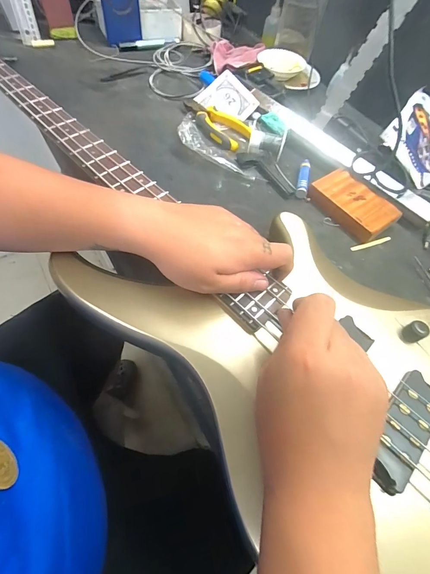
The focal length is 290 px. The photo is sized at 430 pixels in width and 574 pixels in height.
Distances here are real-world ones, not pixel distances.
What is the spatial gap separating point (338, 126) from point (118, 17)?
20.25 inches

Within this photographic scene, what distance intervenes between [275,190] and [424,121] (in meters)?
0.27

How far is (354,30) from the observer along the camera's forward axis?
1.892 feet

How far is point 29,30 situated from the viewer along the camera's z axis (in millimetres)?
600

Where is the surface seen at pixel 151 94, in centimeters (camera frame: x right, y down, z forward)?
(-12.6, -38.1, 58.1)

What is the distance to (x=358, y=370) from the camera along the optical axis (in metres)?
0.19

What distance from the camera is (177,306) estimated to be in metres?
0.31

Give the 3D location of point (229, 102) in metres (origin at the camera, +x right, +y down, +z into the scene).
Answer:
(0.027, -0.348, 0.556)

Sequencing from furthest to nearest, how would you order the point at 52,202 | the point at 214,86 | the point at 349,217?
1. the point at 214,86
2. the point at 349,217
3. the point at 52,202

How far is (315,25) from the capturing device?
2.015 feet

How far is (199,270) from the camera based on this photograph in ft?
0.89

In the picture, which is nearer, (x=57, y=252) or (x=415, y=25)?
(x=57, y=252)

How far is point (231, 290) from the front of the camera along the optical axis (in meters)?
0.29

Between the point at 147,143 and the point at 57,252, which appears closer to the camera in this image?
the point at 57,252

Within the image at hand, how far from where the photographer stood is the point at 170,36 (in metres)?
0.66

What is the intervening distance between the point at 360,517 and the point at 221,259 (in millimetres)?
207

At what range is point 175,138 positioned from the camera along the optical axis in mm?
506

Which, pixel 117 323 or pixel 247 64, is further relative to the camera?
pixel 247 64

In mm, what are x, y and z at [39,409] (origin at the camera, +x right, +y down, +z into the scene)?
(-194, 136, 326)

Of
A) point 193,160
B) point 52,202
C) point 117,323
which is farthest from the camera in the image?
point 193,160

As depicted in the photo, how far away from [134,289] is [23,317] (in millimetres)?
353

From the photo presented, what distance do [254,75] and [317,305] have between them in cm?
57.3

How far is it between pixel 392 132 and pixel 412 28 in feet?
0.63
